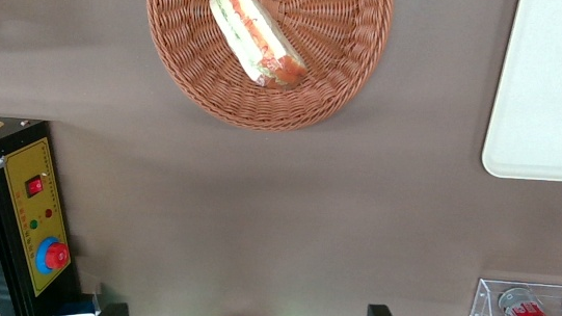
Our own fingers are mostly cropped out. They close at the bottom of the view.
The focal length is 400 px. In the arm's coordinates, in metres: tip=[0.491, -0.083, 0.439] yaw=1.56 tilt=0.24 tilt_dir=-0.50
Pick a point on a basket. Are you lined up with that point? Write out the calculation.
Basket: at (339, 30)
Where the gripper would land: (303, 111)
Error right in the picture ≈ 0.042 m
Error up in the picture ≈ 0.098 m
Picture right, in the arm's axes = (cos(yaw), sin(yaw)) = (cos(1.56), sin(1.56)) = (0.011, 1.000)
Picture up, in the arm's axes = (-sin(yaw), cos(yaw)) = (-1.000, 0.011)
Move = error right × picture right + error up × picture up = 0.042 × (0.011, 1.000) + 0.098 × (-1.000, 0.011) = (-0.098, 0.043) m
New position = tip + move = (0.491, -0.083) + (-0.098, 0.043) = (0.393, -0.040) m
Length of the move = √((-0.098)² + 0.043²) = 0.107 m
Lined up (within 0.02 m)? 0.107 ≥ 0.02, so no
